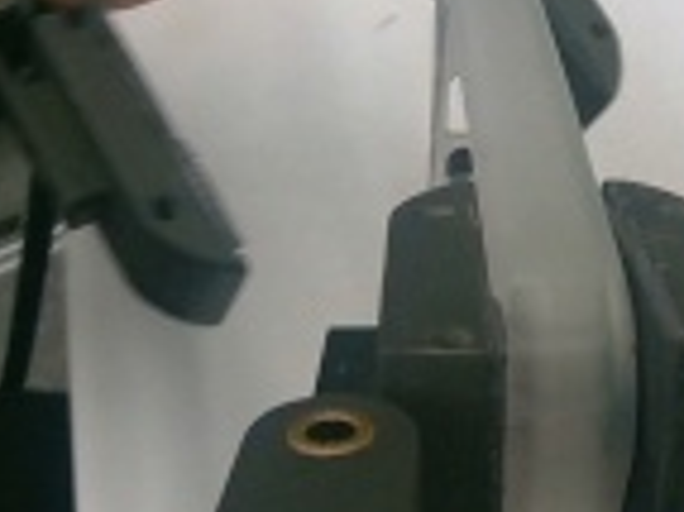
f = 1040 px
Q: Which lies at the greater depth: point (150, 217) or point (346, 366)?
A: point (150, 217)
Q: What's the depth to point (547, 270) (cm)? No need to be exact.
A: 9 centimeters
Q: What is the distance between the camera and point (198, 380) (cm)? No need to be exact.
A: 31 centimeters
